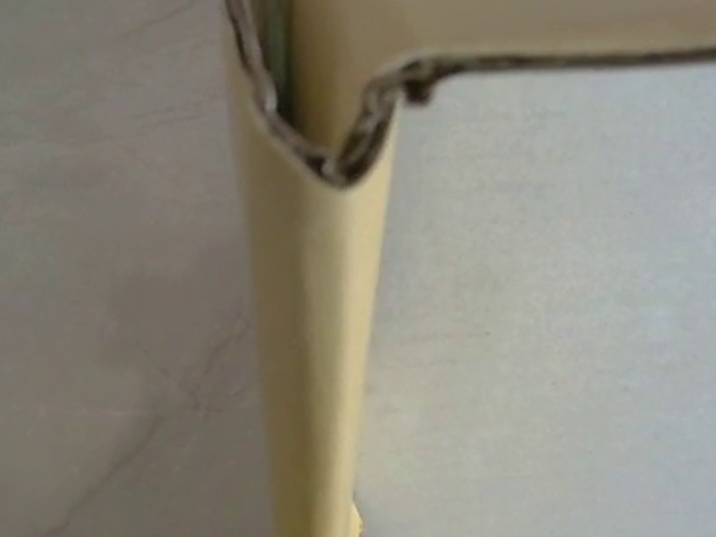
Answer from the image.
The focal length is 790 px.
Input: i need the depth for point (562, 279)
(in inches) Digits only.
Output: 3.3
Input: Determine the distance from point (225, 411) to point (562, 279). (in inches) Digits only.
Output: 4.8
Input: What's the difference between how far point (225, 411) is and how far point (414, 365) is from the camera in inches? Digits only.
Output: 3.8
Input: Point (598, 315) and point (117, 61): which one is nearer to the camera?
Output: point (598, 315)
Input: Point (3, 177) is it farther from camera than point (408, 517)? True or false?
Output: True.
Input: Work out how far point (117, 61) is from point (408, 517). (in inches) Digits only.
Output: 8.6
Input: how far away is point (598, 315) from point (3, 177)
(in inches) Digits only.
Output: 7.9
